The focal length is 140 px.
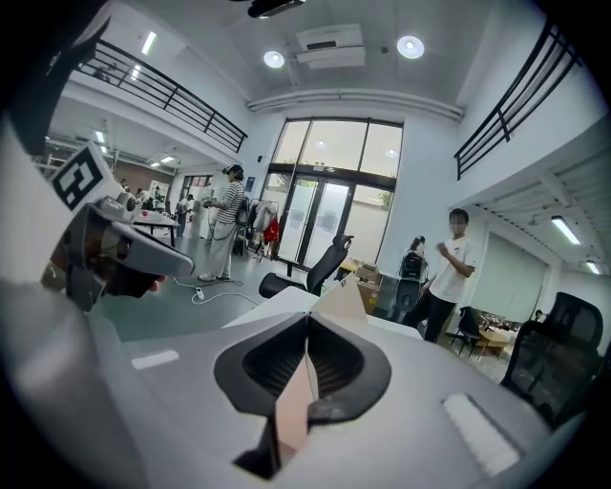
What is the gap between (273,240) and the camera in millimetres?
3224

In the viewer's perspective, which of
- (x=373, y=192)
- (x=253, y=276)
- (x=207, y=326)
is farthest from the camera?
(x=373, y=192)

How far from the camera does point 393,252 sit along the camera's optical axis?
8.295 ft

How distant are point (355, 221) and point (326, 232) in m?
0.70

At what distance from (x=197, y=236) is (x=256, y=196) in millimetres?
2152

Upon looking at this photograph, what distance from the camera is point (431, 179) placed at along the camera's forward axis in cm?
220.1

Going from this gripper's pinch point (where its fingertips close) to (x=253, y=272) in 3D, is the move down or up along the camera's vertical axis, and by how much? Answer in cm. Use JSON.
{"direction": "down", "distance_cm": 52.1}

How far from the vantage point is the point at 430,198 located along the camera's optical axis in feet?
7.33

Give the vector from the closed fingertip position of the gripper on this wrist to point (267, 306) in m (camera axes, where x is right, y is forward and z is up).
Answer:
(-0.143, 0.391, -0.188)

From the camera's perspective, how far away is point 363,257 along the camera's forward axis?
2958 millimetres

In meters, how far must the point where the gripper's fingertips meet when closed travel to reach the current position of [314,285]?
1.19

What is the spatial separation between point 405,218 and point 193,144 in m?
5.03

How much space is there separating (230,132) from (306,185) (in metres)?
2.92

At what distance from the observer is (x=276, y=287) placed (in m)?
1.21

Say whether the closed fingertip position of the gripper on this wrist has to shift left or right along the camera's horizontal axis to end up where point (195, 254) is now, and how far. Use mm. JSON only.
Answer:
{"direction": "left", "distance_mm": 2219}

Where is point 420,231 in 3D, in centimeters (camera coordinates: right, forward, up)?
(213.2, 231.4, 18.4)

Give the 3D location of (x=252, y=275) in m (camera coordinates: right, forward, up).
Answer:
(-0.967, 2.371, -0.597)

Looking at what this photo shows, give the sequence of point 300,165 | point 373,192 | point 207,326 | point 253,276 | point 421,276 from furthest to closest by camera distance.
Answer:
point 300,165 → point 373,192 → point 253,276 → point 421,276 → point 207,326

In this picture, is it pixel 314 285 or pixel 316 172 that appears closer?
pixel 314 285

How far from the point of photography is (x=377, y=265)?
2.60m

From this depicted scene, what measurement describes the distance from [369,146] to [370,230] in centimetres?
203.4

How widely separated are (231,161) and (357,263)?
14.658ft

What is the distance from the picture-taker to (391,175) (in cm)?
272.3

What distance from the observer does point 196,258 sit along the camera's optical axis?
7.425 ft

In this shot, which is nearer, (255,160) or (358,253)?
(358,253)

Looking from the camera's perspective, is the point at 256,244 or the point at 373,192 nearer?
the point at 373,192

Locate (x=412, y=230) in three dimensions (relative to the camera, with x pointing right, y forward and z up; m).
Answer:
(1.998, 2.381, 0.203)
